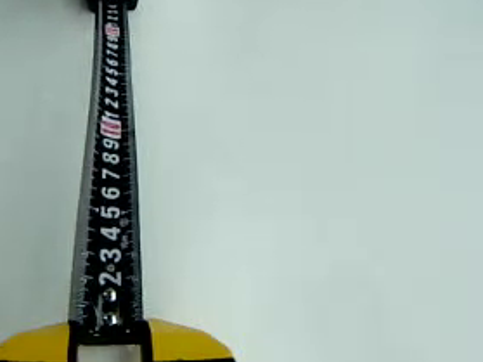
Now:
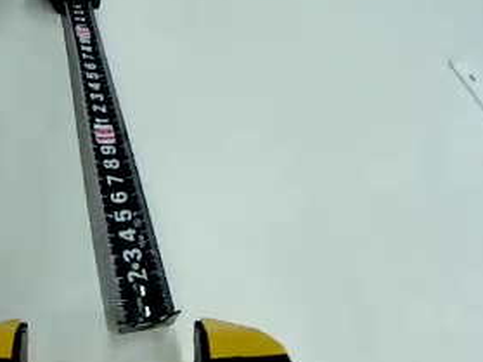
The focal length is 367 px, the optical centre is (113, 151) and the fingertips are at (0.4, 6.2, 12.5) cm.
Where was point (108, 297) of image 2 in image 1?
[73, 296]
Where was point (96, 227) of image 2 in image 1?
[79, 221]
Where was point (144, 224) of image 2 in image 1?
[131, 224]
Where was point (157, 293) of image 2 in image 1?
[129, 301]
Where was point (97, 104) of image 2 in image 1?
[110, 98]
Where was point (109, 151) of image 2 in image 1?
[112, 145]
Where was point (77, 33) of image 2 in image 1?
[106, 31]
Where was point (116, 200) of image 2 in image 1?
[107, 195]
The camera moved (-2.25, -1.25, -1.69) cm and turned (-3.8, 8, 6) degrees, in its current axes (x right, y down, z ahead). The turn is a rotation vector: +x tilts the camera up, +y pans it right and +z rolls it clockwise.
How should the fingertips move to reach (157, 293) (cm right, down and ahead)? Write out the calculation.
Same point in image 1: (129, 301)
Lens distortion: small
Corrected for the turn = (129, 301) rotated by (3.8, -8, -6) degrees = (92, 274)
Parallax in x = 92 - 157 = -65 px
Pixels from centre = 92 - 113 = -21 px
Depth = (focal length * move right - pixels from centre * move ahead) / parallax = (367 * (-2.25) - (-21) * (-1.69)) / (-65) = (-825.75 - 35.49) / (-65) = -861.24 / (-65) = 13.2 cm
Right of the camera: about 1.7 cm
Down from the camera: about 5.4 cm
From the fingertips = (right, down, depth) - fingertips = (1.7, 5.4, 13.2) - (0.4, 6.2, 12.5) = (1.3, -0.8, 0.7) cm
Is that point where the fingertips would close? maybe
